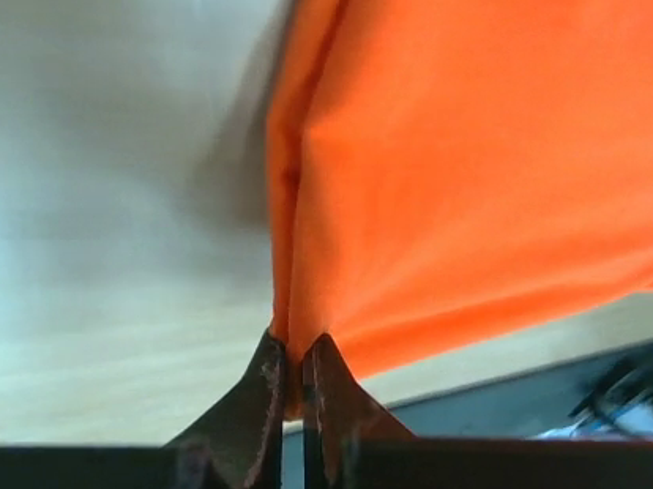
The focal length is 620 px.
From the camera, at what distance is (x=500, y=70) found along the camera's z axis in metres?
0.131

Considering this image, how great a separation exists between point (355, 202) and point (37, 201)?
0.211 ft

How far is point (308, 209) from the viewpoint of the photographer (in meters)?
0.133

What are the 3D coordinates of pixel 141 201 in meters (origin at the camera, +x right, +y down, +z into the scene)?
(-0.038, -0.009, 0.126)

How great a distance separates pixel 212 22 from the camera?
10.3cm

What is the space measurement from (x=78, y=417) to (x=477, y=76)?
0.142 metres

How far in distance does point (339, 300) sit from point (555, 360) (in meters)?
0.238

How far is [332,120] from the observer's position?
12.1 cm

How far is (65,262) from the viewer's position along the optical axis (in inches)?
5.08

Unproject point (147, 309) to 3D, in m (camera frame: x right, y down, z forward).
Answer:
(-0.045, 0.016, 0.153)

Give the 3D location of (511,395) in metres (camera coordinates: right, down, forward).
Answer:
(0.106, 0.087, 0.354)

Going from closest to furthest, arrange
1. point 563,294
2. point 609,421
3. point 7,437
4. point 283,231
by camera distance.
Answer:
point 283,231, point 7,437, point 563,294, point 609,421

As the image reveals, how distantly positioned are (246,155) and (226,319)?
0.194 feet

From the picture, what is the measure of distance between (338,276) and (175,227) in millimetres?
39

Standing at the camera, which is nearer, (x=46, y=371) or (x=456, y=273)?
(x=46, y=371)

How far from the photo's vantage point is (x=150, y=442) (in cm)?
21.0

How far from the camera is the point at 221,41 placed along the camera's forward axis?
10.7 cm

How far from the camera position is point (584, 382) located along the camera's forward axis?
0.403 m

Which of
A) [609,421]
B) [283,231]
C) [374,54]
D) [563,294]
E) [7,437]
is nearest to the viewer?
[374,54]

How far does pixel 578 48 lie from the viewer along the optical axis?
0.134 meters

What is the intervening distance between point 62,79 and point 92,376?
0.305 feet

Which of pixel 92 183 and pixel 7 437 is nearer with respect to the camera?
pixel 92 183

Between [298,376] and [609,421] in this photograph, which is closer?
[298,376]
